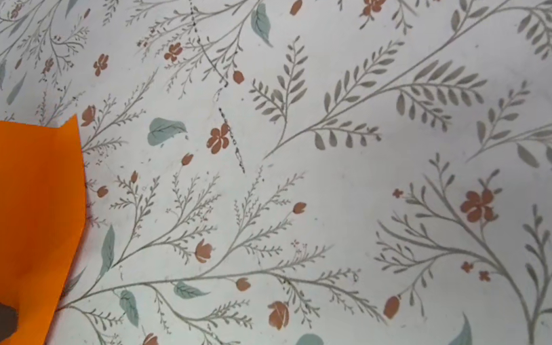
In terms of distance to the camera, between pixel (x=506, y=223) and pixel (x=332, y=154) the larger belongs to pixel (x=332, y=154).
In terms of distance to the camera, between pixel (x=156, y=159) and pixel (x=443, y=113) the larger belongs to pixel (x=156, y=159).
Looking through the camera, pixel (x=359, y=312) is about 19.0cm away.
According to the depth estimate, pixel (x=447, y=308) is 17.3cm from the camera.
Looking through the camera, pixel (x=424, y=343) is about 17.4cm away.
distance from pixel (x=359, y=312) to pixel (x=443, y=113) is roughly 8.8cm
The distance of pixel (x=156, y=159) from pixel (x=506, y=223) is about 19.6cm.
